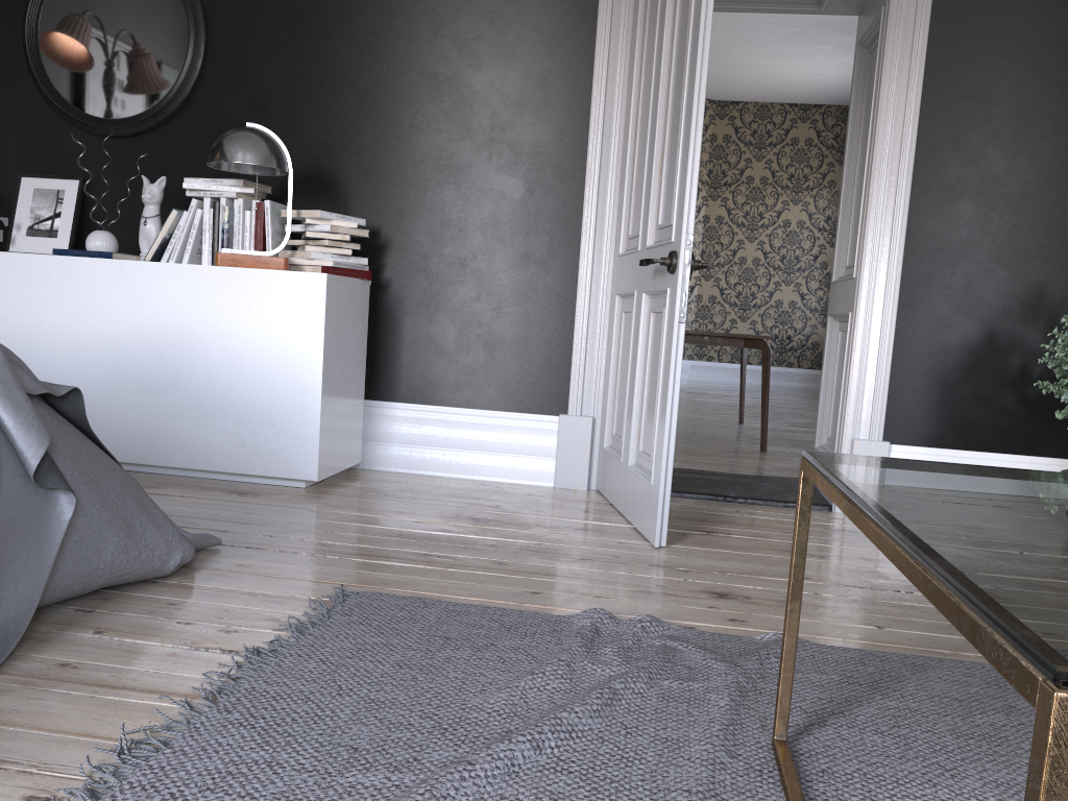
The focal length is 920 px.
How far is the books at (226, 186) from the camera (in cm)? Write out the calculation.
Opposite edges: (182, 184), (271, 187)
Actual size: about 39.8 cm
Apparent size = sqrt((271 - 182)^2 + (187 - 184)^2) = 89 px
Distance from the camera = focal length * actual size / apparent size = 920 * 39.8 / 89 = 411.4 cm
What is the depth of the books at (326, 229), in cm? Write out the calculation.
Opposite edges: (291, 227), (369, 232)
Actual size: about 34.3 cm
Apparent size = sqrt((369 - 291)^2 + (232 - 227)^2) = 78 px
Distance from the camera = focal length * actual size / apparent size = 920 * 34.3 / 78 = 404.6 cm
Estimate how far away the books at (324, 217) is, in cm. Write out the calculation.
Opposite edges: (292, 213), (365, 221)
Actual size: about 32.5 cm
Apparent size = sqrt((365 - 292)^2 + (221 - 213)^2) = 73 px
Distance from the camera = focal length * actual size / apparent size = 920 * 32.5 / 73 = 409.6 cm
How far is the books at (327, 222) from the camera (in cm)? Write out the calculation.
Opposite edges: (303, 220), (360, 224)
Actual size: about 25.1 cm
Apparent size = sqrt((360 - 303)^2 + (224 - 220)^2) = 57 px
Distance from the camera = focal length * actual size / apparent size = 920 * 25.1 / 57 = 405.1 cm
